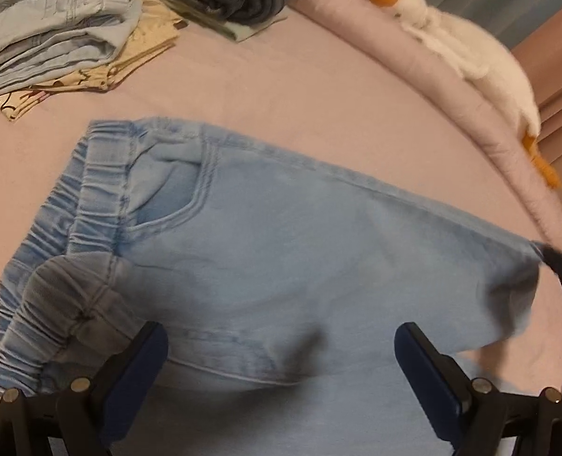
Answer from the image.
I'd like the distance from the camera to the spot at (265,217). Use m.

It's about 0.201 m away.

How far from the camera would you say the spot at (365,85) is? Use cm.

39.4 cm from the camera.

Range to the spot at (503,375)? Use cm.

About 27.1 cm.

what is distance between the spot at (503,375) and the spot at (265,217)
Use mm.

I get 389 mm.

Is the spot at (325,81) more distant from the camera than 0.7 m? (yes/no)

no

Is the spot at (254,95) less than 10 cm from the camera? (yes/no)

no

